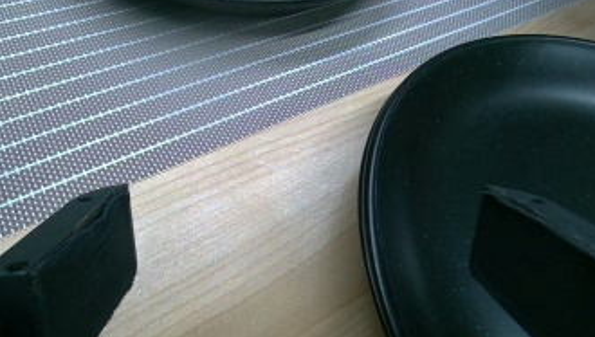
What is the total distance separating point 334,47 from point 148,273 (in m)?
0.149

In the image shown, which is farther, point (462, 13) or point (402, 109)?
point (462, 13)

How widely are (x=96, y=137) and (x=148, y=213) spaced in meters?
0.042

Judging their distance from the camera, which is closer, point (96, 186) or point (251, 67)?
point (96, 186)

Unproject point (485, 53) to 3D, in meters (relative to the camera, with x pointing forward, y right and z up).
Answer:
(0.174, 0.079, 0.049)

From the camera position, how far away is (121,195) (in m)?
0.083

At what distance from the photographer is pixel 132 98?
168mm

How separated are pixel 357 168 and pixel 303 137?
0.027 m

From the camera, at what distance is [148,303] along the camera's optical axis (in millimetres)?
123

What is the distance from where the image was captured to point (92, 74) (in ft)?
0.562

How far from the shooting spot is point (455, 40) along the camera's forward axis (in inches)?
9.33

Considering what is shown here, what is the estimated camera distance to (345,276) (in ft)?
0.467

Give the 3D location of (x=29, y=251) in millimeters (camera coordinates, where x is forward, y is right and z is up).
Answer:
(60, -44, -13)

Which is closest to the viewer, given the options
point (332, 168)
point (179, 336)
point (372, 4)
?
point (179, 336)

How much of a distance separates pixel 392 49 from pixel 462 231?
4.66 inches

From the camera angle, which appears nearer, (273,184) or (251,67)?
(273,184)

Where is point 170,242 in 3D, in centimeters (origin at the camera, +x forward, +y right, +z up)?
(13.6, -4.5, -2.6)

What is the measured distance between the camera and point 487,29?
0.823 feet

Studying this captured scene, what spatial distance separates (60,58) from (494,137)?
195 millimetres

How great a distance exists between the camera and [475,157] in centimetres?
16.3

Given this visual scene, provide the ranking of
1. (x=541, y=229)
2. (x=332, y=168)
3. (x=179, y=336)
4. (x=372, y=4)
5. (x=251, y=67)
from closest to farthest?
(x=541, y=229)
(x=179, y=336)
(x=332, y=168)
(x=251, y=67)
(x=372, y=4)

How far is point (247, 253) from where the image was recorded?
0.140m

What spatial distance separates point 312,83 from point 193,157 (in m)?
0.072
